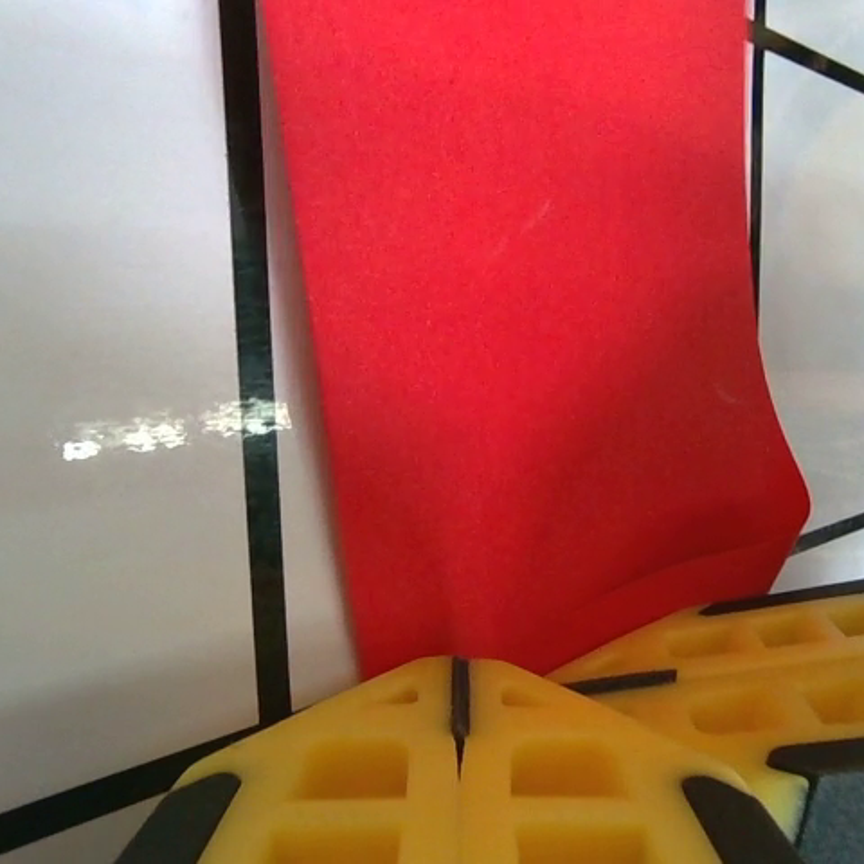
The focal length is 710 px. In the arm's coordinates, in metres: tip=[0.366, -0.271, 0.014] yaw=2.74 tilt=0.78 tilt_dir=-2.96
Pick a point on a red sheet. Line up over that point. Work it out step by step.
Red sheet: at (564, 468)
Going straight down, the gripper lands at: (444, 686)
Error right in the picture: about 0.021 m
Error up in the picture: about 0.029 m
Picture right, in the arm's axes = (cos(yaw), sin(yaw)) = (cos(2.74), sin(2.74)) = (-0.920, 0.391)
Picture up, in the arm's axes = (-sin(yaw), cos(yaw)) = (-0.391, -0.920)
Move = error right * picture right + error up * picture up = 0.021 * (-0.920, 0.391) + 0.029 * (-0.391, -0.920) = (-0.031, -0.018) m
Goal = tip + move = (0.366, -0.271) + (-0.031, -0.018) = (0.335, -0.289) m
Distance to move = sqrt((-0.031)^2 + (-0.018)^2) = 0.036 m
Already lined up (within 0.02 m)? 0.036 >= 0.02, so no
